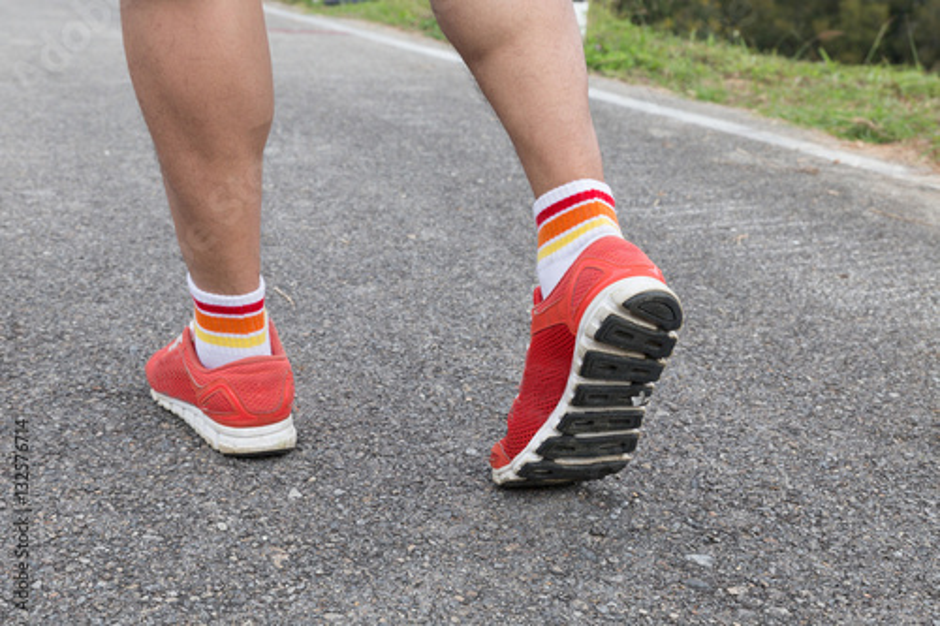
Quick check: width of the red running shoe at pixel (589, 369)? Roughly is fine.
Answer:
0.1 m.
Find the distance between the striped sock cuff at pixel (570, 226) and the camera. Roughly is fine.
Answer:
1.2 m.
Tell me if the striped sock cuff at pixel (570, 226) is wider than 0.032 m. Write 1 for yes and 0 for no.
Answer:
1
